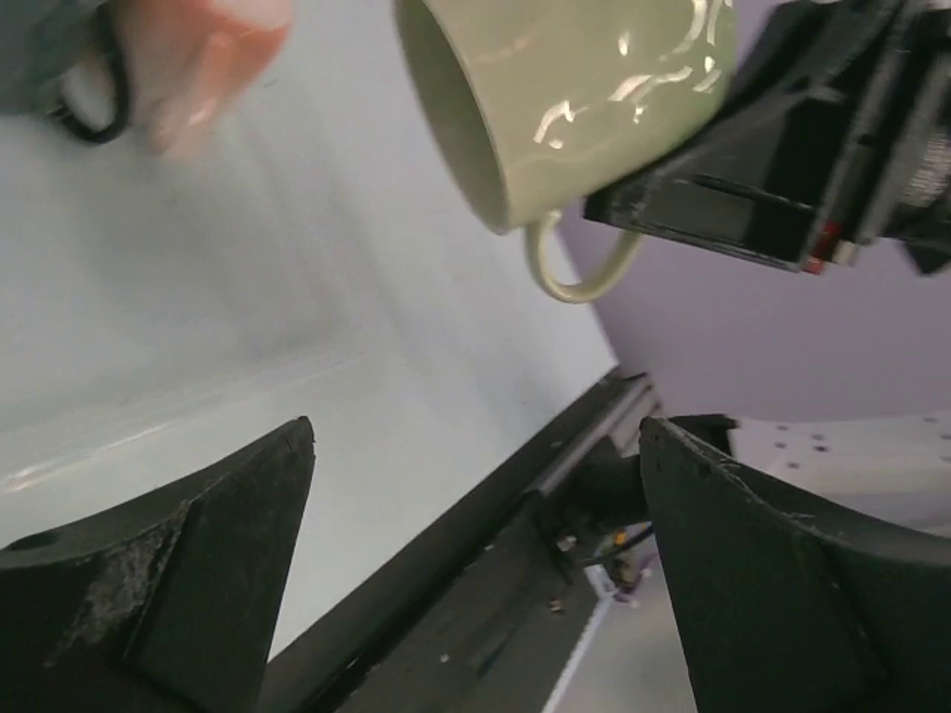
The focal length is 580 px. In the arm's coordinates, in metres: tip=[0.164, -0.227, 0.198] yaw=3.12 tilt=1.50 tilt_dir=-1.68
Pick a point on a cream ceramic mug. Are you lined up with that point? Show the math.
Cream ceramic mug: pixel (550, 97)
Going straight down, the gripper lands at: (142, 558)
Error right in the picture ≈ -0.013 m (as if seen from straight overhead; perspective puts the point's pixel right of the landing spot)
Error up in the picture ≈ 0.089 m
Picture right, in the arm's axes = (cos(yaw), sin(yaw)) = (cos(3.12), sin(3.12)) = (-1.000, 0.022)
Picture up, in the arm's axes = (-sin(yaw), cos(yaw)) = (-0.022, -1.000)
Move = error right · picture right + error up · picture up = -0.013 · (-1.000, 0.022) + 0.089 · (-0.022, -1.000) = (0.011, -0.089) m
New position = tip + move = (0.164, -0.227) + (0.011, -0.089) = (0.175, -0.316) m
Distance to move = √(0.011² + (-0.089)²) = 0.090 m
Lined up (within 0.02 m)? 0.090 ≥ 0.02, so no
